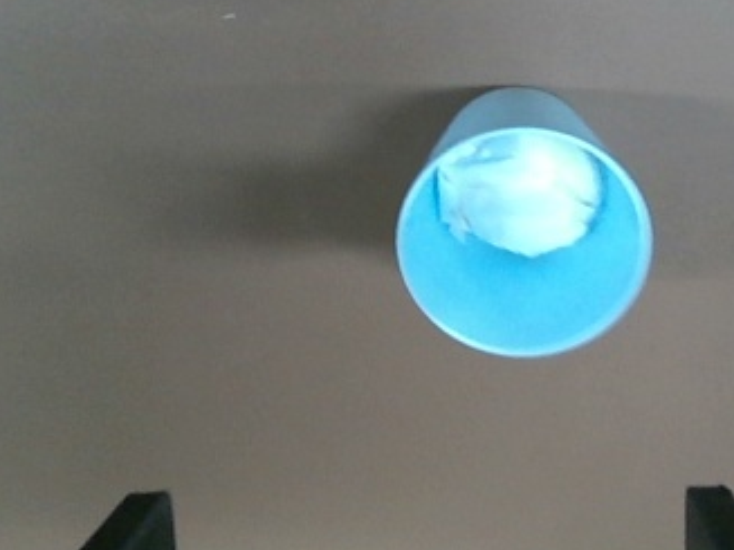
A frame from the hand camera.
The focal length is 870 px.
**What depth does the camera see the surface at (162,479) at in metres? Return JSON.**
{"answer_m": 0.422}

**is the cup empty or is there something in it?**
there's something in it

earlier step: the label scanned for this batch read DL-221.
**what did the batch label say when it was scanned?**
the batch label said DL-221.

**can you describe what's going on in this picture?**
a light blue cup sits on a plain brownish-grey surface with something pale and crumpled inside it. it casts a soft shadow off to the left. two dark gripper tips show at the bottom corners.

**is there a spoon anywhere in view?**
no, no spoon here

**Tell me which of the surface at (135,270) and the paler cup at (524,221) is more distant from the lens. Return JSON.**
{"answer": "surface at (135,270)"}

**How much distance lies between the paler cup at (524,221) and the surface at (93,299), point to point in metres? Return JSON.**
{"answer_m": 0.185}

